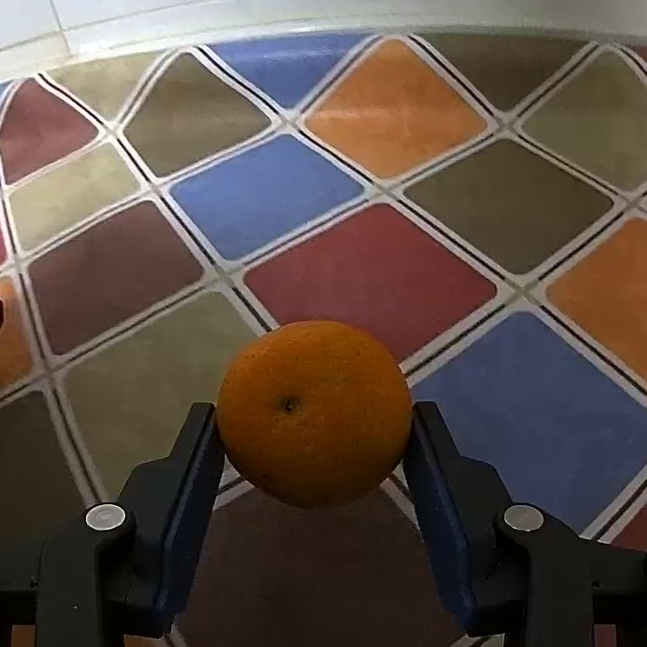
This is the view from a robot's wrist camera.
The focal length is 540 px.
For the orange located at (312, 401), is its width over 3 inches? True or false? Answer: false
